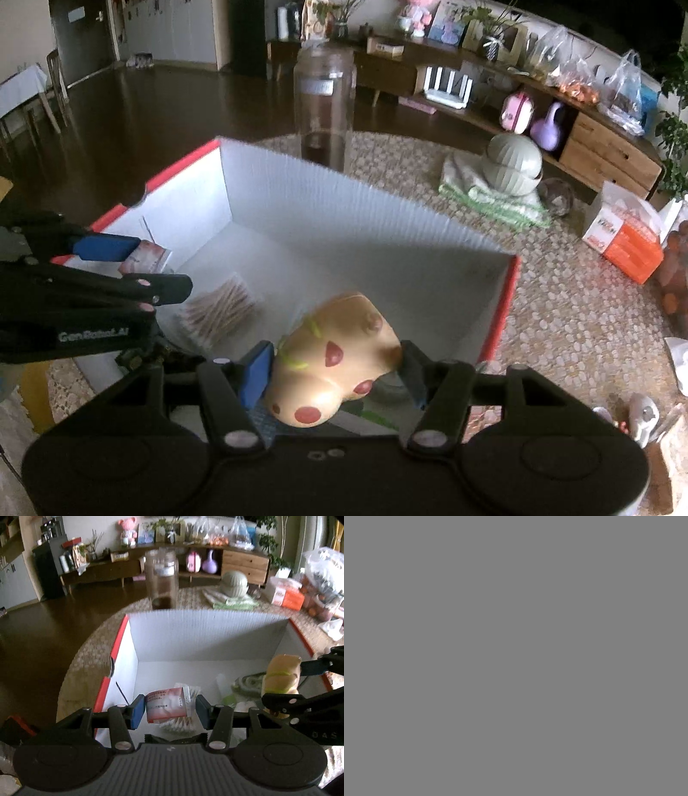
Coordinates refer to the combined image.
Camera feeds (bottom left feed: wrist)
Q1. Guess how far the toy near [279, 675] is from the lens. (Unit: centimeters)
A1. That's 14.3 centimeters.

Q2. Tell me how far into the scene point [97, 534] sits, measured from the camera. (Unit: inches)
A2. Close to 56.0 inches.

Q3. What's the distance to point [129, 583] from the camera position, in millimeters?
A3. 1774 millimeters from the camera.

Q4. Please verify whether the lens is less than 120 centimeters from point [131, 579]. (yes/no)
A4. No.

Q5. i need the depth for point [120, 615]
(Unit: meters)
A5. That's 0.422 meters.

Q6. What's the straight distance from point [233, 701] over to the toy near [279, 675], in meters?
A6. approx 0.100 meters

